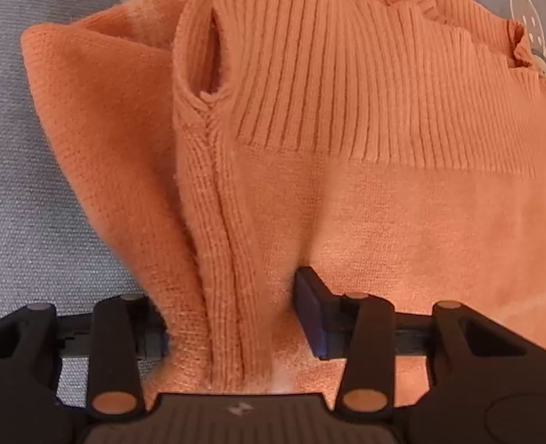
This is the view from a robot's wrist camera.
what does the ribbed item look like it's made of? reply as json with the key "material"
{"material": "knit fabric"}

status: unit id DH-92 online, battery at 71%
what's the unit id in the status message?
it's DH-92

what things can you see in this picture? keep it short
an orange knit garment, grey fabric, black gripper fingers

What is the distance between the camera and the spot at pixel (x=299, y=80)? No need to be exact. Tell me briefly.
The depth is 159 mm.

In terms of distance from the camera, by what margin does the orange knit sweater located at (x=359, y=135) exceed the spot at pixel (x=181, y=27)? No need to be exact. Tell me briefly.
I'd say 42 mm.

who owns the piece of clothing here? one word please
unknown

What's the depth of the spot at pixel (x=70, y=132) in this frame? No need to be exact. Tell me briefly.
Estimated at 116 mm.

